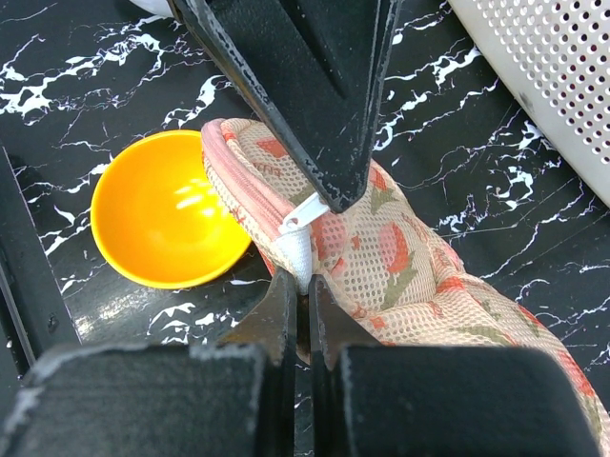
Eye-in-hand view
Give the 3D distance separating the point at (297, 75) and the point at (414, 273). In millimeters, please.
121

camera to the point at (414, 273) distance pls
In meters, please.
0.187

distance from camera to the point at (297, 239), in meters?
0.131

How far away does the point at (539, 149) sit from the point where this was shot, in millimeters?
342

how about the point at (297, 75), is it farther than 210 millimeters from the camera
no

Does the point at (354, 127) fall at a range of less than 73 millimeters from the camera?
no

